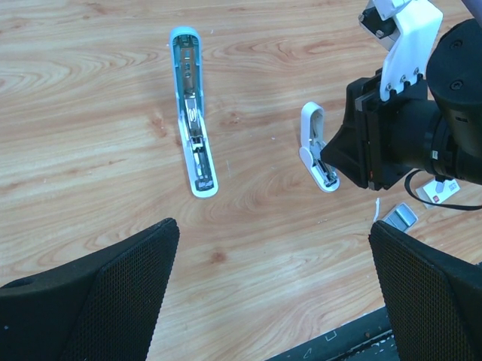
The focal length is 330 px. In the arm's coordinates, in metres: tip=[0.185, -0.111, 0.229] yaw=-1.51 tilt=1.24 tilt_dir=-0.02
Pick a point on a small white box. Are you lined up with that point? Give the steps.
Small white box: pixel (436, 191)
Going straight down, the gripper lands at: (227, 270)
Offset right in the image ≈ 0.266 m
Offset up in the image ≈ 0.112 m
Image right, in the arm's axes = (cos(yaw), sin(yaw)) = (cos(-1.51), sin(-1.51)) = (0.061, -0.998)
Image up, in the arm's axes = (-sin(yaw), cos(yaw)) = (0.998, 0.061)
Move = offset right · image right + offset up · image up = 0.266 · (0.061, -0.998) + 0.112 · (0.998, 0.061) = (0.128, -0.259) m
Goal = tip + move = (0.185, -0.111) + (0.128, -0.259) = (0.313, -0.370) m
Distance to move = √(0.128² + (-0.259)²) = 0.289 m
Lined up (within 0.02 m)? 0.289 ≥ 0.02, so no
